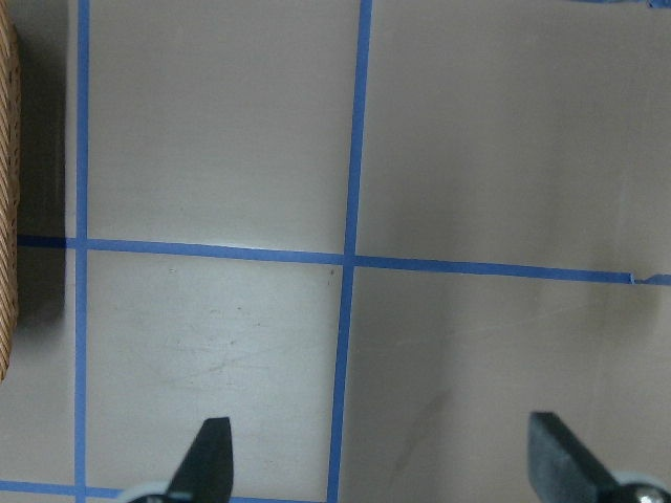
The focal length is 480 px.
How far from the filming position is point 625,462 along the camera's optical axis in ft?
1.50

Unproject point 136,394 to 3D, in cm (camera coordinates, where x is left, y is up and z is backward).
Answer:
(18.8, -13.3, -44.9)

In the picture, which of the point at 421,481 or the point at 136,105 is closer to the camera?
the point at 136,105

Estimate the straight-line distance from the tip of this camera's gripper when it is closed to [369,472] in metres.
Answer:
0.33

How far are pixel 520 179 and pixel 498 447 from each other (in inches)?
9.83

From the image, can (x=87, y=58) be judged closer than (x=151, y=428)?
Yes

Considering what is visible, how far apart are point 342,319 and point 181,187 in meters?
0.18

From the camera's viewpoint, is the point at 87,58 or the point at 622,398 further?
the point at 622,398

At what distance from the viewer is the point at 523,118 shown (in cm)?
41.8

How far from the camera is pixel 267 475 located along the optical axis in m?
0.46

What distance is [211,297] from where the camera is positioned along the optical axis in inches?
17.23

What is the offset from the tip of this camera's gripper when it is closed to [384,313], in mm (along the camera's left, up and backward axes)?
(-28, 1, -279)

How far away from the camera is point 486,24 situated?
409mm

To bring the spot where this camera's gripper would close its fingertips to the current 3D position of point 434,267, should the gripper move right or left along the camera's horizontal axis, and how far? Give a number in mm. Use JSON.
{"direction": "right", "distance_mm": 73}

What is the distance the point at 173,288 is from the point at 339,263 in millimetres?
151

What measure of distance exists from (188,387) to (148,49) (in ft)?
0.98

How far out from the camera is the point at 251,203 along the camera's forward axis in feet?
1.40

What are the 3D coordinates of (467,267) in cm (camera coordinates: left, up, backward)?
(-11.4, -1.5, -43.4)

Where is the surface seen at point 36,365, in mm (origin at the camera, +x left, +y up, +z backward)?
(280, -106, -445)

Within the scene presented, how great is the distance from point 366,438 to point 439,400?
77 mm

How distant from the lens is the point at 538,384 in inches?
17.60

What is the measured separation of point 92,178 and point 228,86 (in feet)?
0.47

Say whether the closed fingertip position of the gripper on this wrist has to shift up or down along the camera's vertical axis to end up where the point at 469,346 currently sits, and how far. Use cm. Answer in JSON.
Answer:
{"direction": "down", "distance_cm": 2.9}

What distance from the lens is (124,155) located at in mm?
422

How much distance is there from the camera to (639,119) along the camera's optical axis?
418 millimetres
